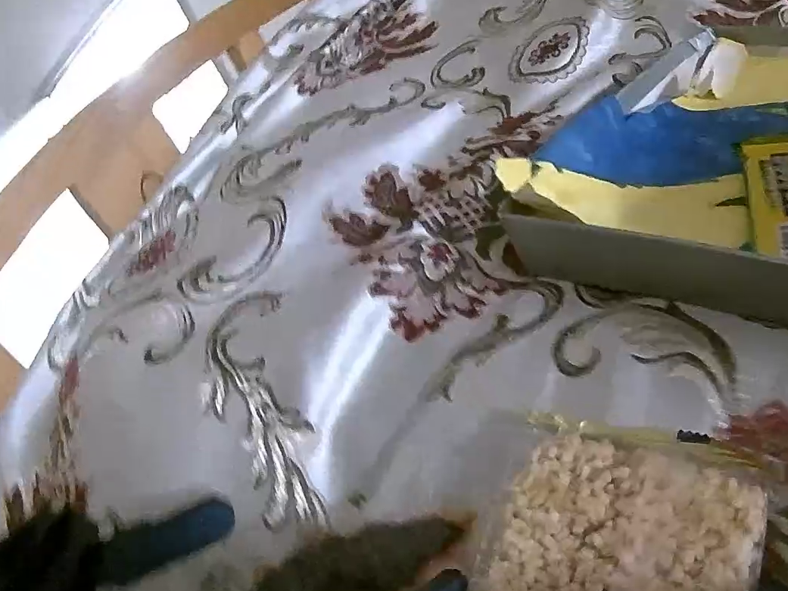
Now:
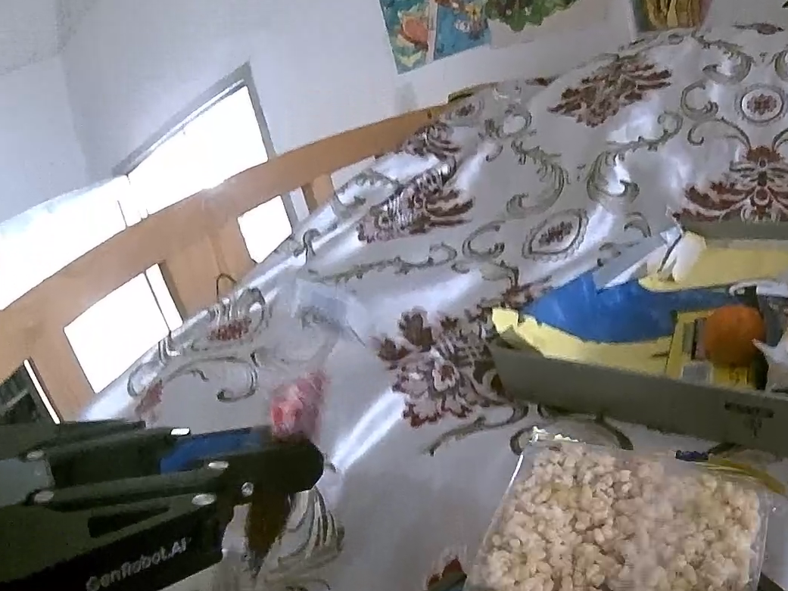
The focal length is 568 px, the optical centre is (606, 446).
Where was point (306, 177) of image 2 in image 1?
[230, 38]
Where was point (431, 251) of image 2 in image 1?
[391, 90]
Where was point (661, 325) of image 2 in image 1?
[721, 159]
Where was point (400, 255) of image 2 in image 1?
[353, 102]
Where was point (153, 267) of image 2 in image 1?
[63, 197]
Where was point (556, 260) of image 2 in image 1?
[555, 80]
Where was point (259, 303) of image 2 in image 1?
[187, 202]
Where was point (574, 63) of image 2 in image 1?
out of view
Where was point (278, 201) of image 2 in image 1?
[201, 72]
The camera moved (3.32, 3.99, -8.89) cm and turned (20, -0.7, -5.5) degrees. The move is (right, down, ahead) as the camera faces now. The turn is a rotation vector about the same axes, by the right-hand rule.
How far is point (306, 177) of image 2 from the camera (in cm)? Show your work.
In image 1: (230, 38)
Lens distortion: too large to triangulate
Depth by eye ≈ 62.7 cm
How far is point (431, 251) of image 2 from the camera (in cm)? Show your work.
In image 1: (391, 90)
Lens distortion: too large to triangulate
Depth by eye ≈ 50.6 cm
